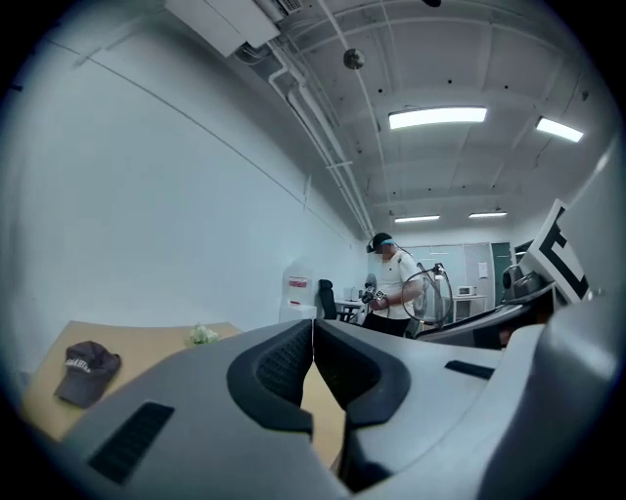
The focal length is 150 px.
depth difference (the surface at (342, 274) farther than the surface at (223, 227)) (meters)	2.62
the surface at (438, 172) camera range (meters)	3.07
the surface at (208, 194) z distance from camera (meters)	0.97
the surface at (240, 233) observed depth (meters)	1.23
viewer distance to the surface at (360, 181) (meters)	3.77
distance between the surface at (360, 181) and the surface at (223, 227) (meters)	3.73
